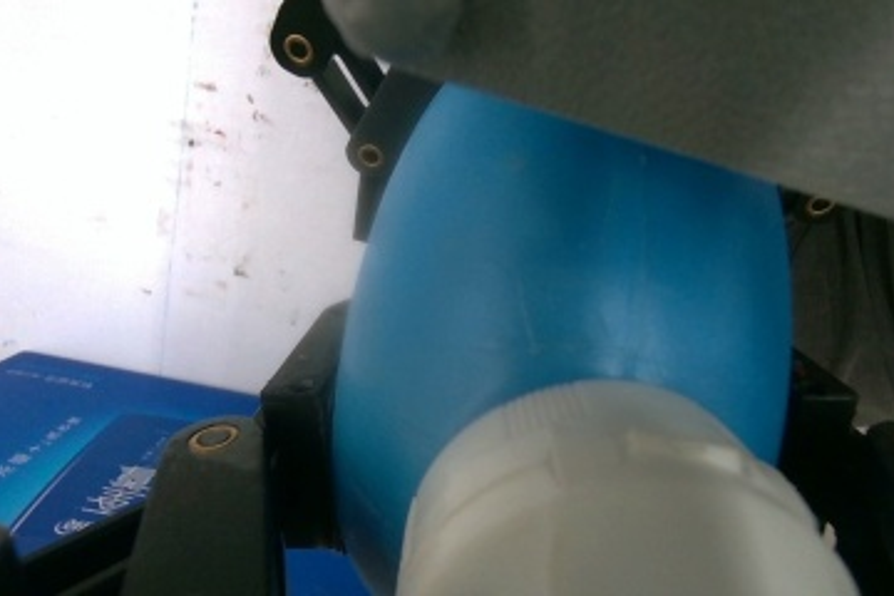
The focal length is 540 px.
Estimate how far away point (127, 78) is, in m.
0.287
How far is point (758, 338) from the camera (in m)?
0.069
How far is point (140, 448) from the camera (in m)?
0.272
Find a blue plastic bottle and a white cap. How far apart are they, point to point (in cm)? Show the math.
Blue plastic bottle: pixel (574, 259), depth ~ 6.3 cm
White cap: pixel (597, 492), depth ~ 4.8 cm
Offset across the image ~ 2.2 cm
Depth offset = 6.3 - 4.8 = 1.5 cm
Total distance = sqrt(offset across the image**2 + depth offset**2) = sqrt(2.2**2 + 1.5**2) = 2.7 cm
